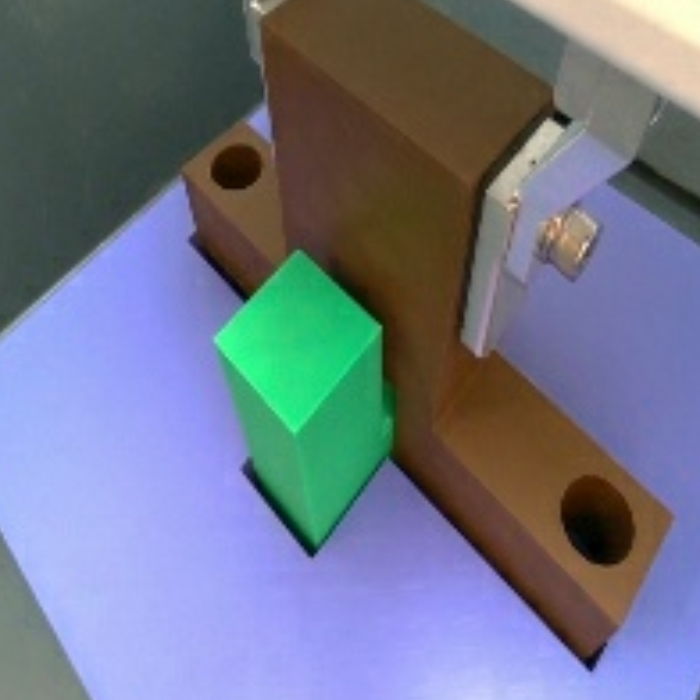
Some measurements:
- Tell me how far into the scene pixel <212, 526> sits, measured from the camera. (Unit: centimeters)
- 17.4 cm
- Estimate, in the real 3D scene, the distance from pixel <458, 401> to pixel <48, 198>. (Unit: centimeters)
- 22.4 cm
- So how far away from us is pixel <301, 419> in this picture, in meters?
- 0.128 m
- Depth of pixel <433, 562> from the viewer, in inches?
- 6.5 in
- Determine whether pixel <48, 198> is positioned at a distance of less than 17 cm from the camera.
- no
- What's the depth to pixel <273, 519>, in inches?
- 6.9 in
